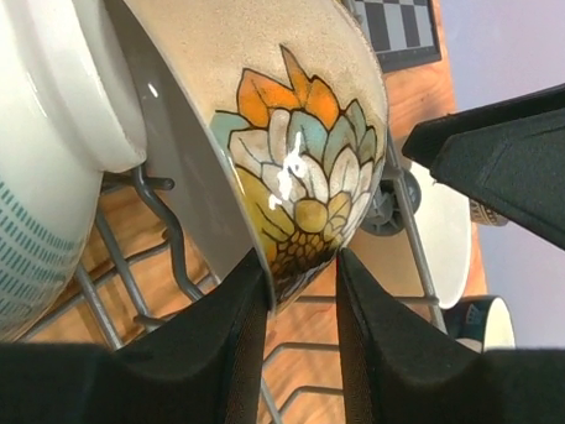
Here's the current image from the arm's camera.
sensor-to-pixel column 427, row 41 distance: 46.8 cm
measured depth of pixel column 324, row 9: 13.2 cm
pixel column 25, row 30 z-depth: 8.7 cm
